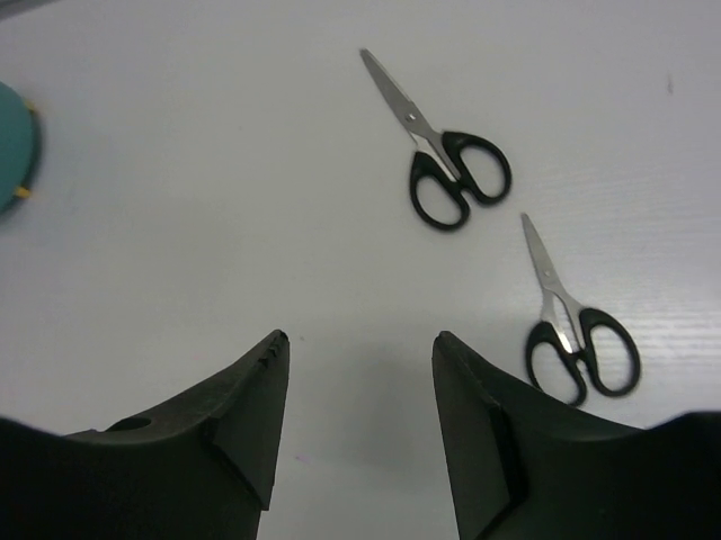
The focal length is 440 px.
Tell me the sideways distance I'd have to cover to line up with the scissors at column 436, row 160. 5.0 cm right
Would moving the gripper 9 cm in its pointing direction leave it still before the scissors at column 436, row 160? (yes/no) yes
